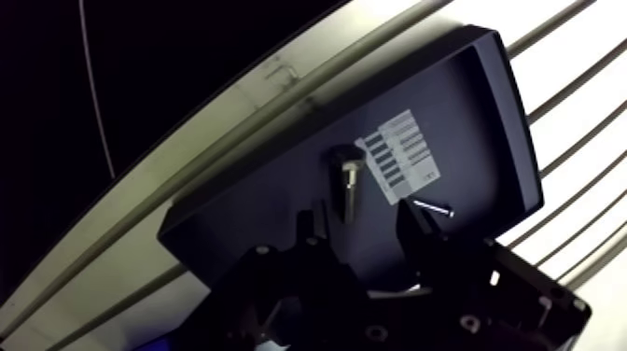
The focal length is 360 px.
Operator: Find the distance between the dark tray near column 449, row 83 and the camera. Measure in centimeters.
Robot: 18.0
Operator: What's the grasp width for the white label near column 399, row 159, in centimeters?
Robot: 3.6
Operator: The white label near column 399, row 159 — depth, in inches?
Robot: 7.9
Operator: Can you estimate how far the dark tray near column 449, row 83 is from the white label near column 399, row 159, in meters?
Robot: 0.052
